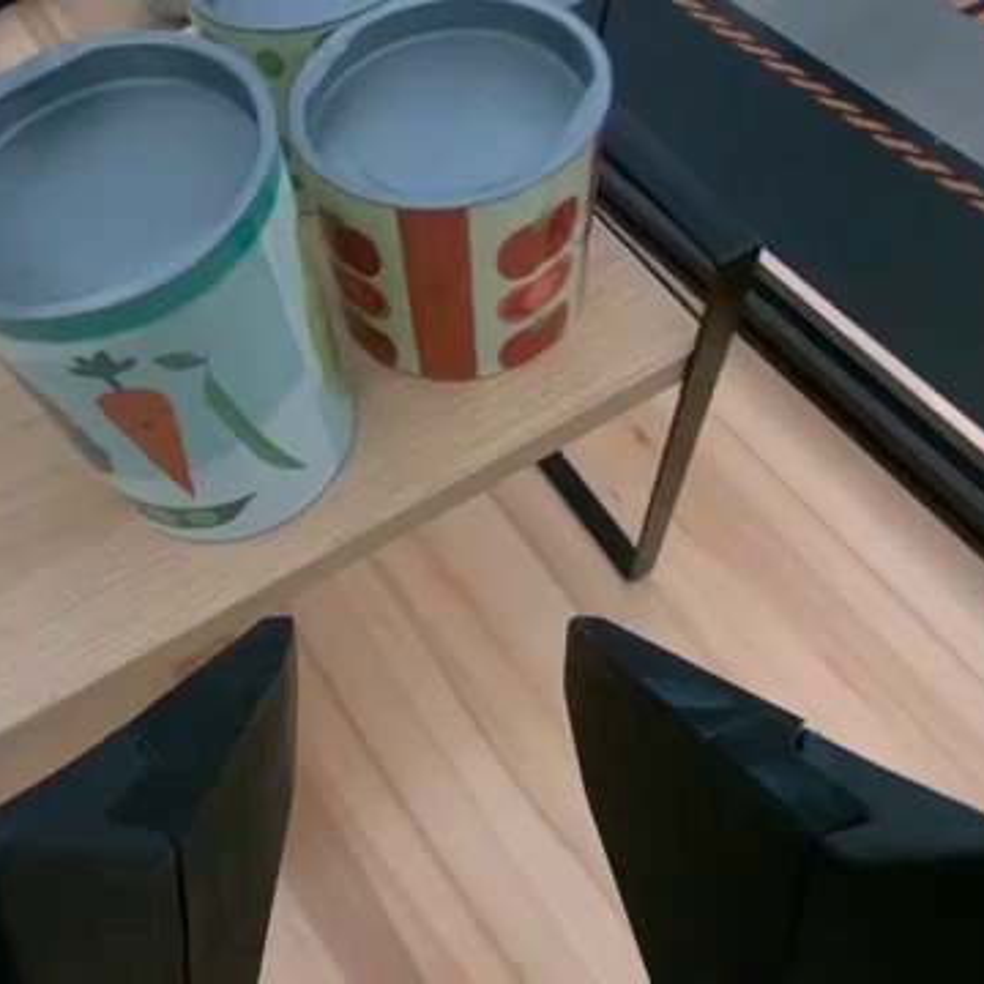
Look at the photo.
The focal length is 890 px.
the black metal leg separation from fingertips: 6.2 inches
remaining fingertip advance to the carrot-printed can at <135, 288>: 1.5 inches
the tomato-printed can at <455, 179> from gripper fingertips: 4.3 inches
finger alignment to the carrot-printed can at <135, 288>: 1.7 inches left, 1.5 inches up
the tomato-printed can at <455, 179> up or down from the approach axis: up
